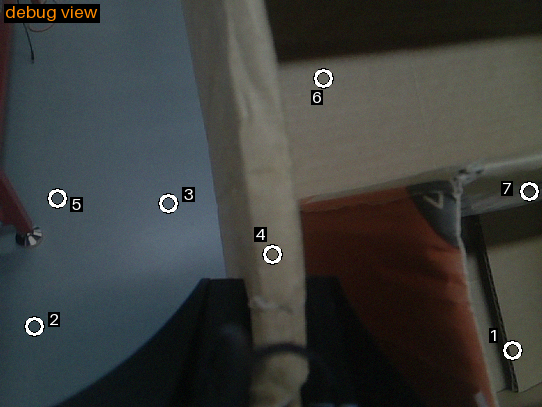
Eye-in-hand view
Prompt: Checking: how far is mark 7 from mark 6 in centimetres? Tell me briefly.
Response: The Euclidean distance from mark 7 to mark 6 measures 14.0 cm.

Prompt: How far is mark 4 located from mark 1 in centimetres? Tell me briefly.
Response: Between mark 4 and mark 1, the distance is 28.6 cm.

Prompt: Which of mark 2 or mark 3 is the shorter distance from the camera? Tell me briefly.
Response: Weighing mark 2 against mark 3 for camera distance, the nearer is mark 2.

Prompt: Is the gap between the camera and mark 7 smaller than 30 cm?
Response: Yes

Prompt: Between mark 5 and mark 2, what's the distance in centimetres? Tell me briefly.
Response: The 3D distance between mark 5 and mark 2 comes to 38.0 cm.

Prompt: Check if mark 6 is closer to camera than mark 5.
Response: Yes

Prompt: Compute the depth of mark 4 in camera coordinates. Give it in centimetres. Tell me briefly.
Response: Seen from the camera, mark 4 lies at a depth of 10.2 cm.

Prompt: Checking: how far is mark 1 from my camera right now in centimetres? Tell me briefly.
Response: The estimated depth of mark 1 from the camera is 30.0 cm.

